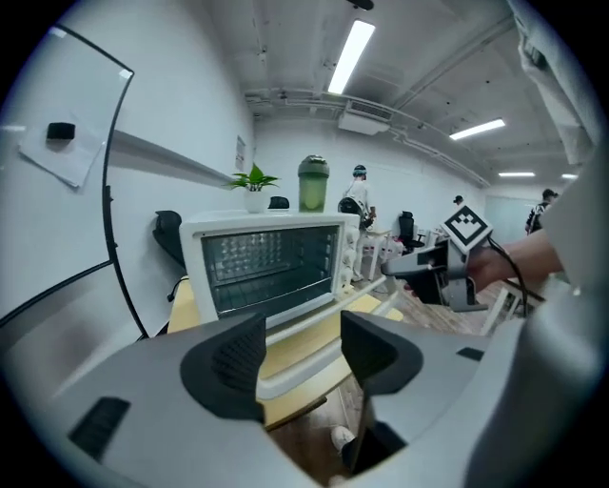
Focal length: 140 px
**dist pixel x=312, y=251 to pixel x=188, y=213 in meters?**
The vector from pixel x=312, y=251 to pixel x=188, y=213 has a length of 1.52 m.

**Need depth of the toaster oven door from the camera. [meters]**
The depth of the toaster oven door is 0.31 m.

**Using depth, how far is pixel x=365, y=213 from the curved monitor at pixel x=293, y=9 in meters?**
I can't tell, because I don't see any curved monitor.

